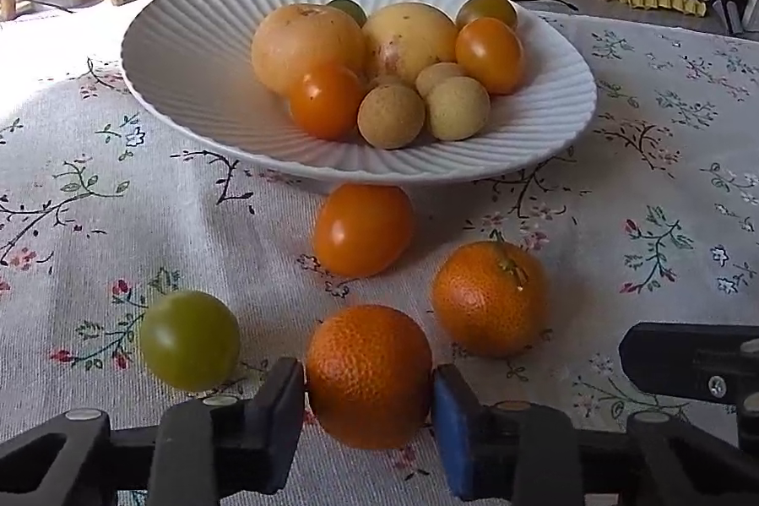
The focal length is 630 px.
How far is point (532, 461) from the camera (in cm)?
8.3
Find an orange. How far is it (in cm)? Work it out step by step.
Pixel: (369, 376)
Opposite edges: (361, 448), (375, 305)
Size in the image = √((375 − 361)² + (448 − 305)²) = 144 px
Physical size ≈ 3.4 cm
Distance from the camera = focal length × physical size ÷ size in the image = 630 × 3.4 ÷ 144 = 14.9 cm
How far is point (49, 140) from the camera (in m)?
0.248
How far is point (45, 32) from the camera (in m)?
0.316
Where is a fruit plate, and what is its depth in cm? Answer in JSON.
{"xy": [183, 58], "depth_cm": 26.5}
